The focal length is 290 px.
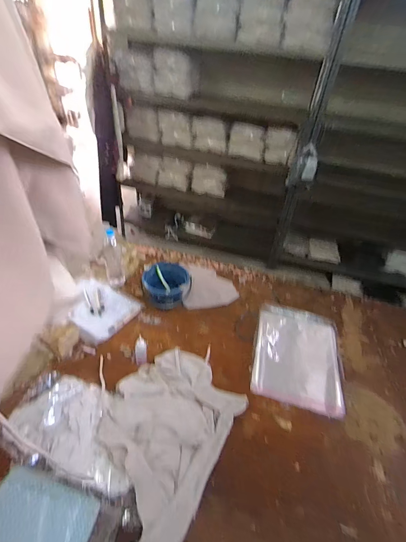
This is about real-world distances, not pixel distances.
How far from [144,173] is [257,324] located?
188.7cm

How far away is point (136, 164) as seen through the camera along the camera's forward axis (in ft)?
8.244

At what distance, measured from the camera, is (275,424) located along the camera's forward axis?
900mm

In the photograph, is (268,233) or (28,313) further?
(268,233)

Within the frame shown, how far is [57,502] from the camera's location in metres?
0.692

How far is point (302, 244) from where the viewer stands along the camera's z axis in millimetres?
2688

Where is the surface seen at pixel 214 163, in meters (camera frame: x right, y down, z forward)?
(0.092, -0.857, 2.283)

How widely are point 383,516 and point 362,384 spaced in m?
0.415

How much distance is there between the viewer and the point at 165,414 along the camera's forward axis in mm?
831

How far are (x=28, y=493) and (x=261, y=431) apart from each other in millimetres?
633

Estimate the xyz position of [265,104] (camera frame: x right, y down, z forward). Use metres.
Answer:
(0.424, -1.123, 1.930)

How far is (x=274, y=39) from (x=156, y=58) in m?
0.788

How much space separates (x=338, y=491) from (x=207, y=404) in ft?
1.338

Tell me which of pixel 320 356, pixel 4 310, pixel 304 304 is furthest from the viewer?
pixel 304 304

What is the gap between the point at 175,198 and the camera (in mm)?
2572

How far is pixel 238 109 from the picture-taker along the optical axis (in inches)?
79.57

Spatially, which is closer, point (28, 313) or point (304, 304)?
point (28, 313)

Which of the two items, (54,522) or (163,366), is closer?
(54,522)

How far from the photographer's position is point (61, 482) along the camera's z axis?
716 mm

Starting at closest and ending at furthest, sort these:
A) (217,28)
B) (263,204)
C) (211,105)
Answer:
(217,28)
(211,105)
(263,204)

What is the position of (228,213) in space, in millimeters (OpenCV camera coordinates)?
(219, -504, 2512)

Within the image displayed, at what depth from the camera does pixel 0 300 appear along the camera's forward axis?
31.5 cm

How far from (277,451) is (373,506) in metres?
0.256
